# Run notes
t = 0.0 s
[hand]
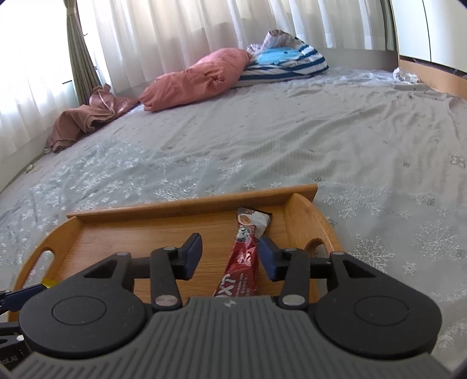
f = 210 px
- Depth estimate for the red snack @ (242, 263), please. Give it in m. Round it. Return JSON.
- {"value_m": 0.17}
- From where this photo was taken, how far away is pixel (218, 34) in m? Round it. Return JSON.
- {"value_m": 1.19}
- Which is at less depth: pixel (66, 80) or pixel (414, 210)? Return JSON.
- {"value": "pixel (414, 210)"}
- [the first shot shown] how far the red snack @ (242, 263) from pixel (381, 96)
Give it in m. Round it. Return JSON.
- {"value_m": 0.70}
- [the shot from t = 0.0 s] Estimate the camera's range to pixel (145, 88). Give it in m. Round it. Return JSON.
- {"value_m": 1.42}
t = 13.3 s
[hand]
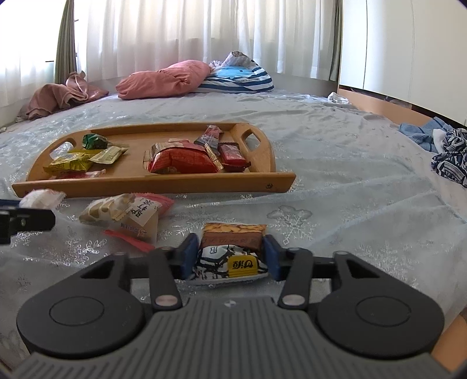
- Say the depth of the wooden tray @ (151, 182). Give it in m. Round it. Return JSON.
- {"value_m": 0.21}
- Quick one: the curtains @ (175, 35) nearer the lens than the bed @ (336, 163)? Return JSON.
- {"value": false}
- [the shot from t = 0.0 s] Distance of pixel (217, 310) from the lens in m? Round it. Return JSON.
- {"value_m": 0.05}
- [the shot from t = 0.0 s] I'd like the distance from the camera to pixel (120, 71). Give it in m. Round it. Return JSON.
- {"value_m": 1.35}
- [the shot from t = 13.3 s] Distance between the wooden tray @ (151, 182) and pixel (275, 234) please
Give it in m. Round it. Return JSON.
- {"value_m": 0.13}
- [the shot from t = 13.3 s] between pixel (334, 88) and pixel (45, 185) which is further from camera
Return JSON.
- {"value": "pixel (334, 88)"}
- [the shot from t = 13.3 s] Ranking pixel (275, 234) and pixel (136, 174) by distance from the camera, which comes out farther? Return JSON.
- {"value": "pixel (136, 174)"}
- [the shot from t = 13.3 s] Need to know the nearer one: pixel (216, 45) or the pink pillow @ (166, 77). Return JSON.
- {"value": "pink pillow @ (166, 77)"}
